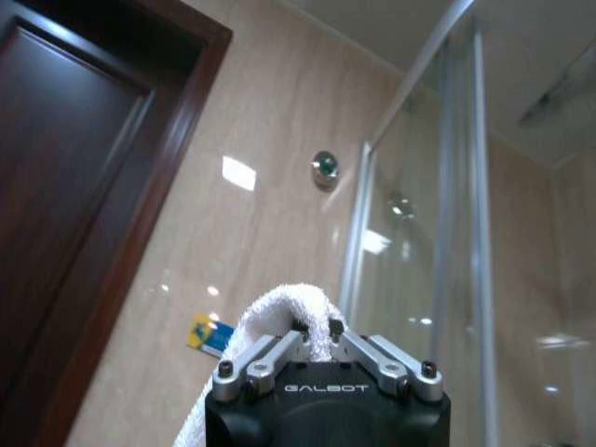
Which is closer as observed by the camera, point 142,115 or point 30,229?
point 30,229

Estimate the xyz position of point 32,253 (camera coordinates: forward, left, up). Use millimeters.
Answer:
(761, 684, -50)

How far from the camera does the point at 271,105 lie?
0.983 meters

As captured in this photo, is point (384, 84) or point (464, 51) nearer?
point (464, 51)

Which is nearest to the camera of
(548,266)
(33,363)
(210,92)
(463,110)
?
(463,110)

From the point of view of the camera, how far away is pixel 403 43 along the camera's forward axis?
3.600ft

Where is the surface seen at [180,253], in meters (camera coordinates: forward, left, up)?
(0.778, 0.313, -0.050)

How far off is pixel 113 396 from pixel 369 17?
3.734 feet

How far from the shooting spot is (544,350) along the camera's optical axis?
1.033 metres

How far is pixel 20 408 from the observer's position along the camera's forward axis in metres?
0.684

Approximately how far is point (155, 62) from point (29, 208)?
1.587 feet

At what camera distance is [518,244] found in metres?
1.159

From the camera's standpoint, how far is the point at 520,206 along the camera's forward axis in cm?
121.6

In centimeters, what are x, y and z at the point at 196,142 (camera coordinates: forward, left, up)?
(87.0, 30.4, 18.5)

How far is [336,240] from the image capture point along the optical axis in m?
0.914

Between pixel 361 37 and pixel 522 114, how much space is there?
63.8cm

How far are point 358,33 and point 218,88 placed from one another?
546mm

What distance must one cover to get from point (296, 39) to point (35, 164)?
847 millimetres

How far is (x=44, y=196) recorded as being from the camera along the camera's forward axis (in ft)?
2.637

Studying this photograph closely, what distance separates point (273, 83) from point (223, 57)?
0.556 ft

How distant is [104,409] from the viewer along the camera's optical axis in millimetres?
647

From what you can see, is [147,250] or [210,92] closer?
[147,250]

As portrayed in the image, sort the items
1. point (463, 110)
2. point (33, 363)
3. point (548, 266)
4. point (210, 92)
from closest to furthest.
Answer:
1. point (463, 110)
2. point (33, 363)
3. point (210, 92)
4. point (548, 266)
